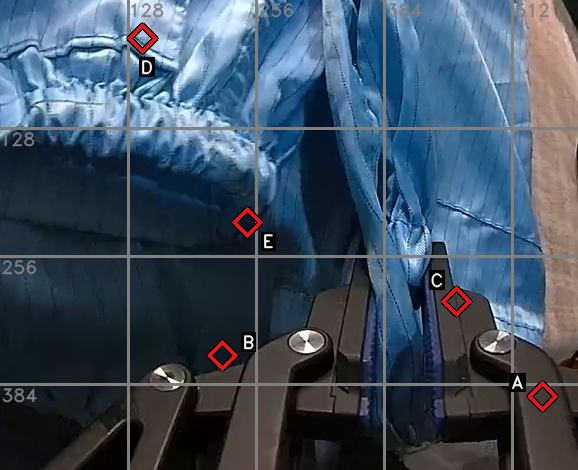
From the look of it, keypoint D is ten centimetres from the camera.
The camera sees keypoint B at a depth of twelve centimetres.
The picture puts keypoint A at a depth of six centimetres.
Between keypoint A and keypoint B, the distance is eight centimetres.
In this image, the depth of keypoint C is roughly ten centimetres.
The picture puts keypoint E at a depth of eleven centimetres.
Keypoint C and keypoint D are ten centimetres apart.
